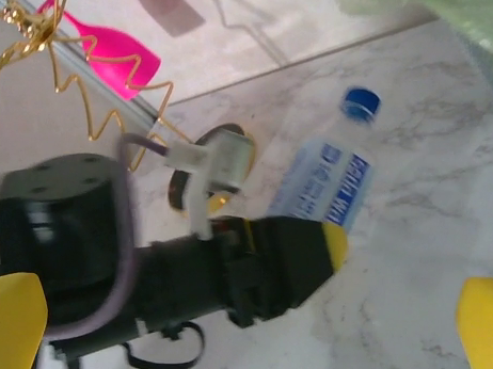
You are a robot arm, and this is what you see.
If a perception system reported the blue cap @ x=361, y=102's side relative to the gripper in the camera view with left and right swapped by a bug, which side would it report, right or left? left
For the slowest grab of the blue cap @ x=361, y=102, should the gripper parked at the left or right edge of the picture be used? left
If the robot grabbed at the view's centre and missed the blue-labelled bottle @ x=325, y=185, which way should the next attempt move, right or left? right
